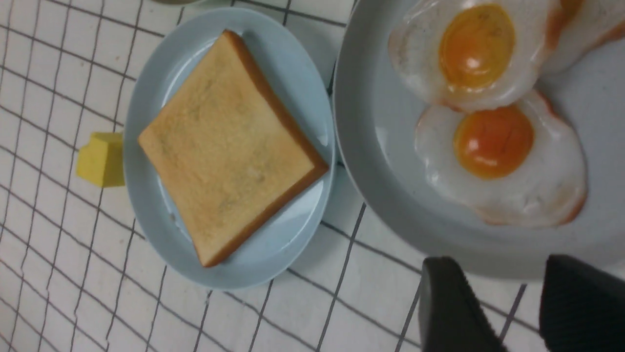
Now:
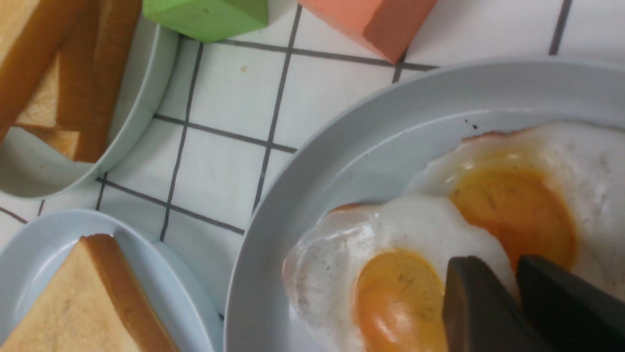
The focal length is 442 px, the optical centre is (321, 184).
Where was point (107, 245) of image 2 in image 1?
[239, 41]
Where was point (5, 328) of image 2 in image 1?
[147, 115]
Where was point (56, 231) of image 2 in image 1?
[197, 34]
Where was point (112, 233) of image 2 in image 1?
[241, 34]
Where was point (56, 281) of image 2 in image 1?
[200, 67]
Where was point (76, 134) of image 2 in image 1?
out of view
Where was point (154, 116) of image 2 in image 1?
out of view
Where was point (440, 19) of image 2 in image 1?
out of view
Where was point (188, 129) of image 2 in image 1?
out of view
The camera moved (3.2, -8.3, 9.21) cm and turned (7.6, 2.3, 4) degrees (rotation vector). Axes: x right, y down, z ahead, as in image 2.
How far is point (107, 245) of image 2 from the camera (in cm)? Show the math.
Same point in image 1: (239, 41)
Lens distortion: small
With the camera's turn undone = (239, 41) rotated by (-7.6, -2.3, -4) degrees = (216, 109)
Shift in y = 109 - 245 = -136 px
Pixels from centre = 109 - 184 = -75 px
Depth = (focal length × move down - pixels from centre × move ahead) / shift = (442 × (-8.3) - (-75) × 9.21) / (-136) = (-3668.6 - (-690.75)) / (-136) = -2977.85 / (-136) = 21.9 cm
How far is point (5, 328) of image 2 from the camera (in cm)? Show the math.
Same point in image 1: (147, 115)
Lens distortion: small
With the camera's turn undone = (147, 115) rotated by (-7.6, -2.3, -4) degrees = (126, 186)
Shift in y = 186 - 328 = -142 px
Pixels from centre = 186 - 184 = 2 px
Depth = (focal length × move down - pixels from centre × move ahead) / shift = (442 × (-8.3) - 2 × 9.21) / (-142) = (-3668.6 - 18.42) / (-142) = -3687.02 / (-142) = 26.0 cm
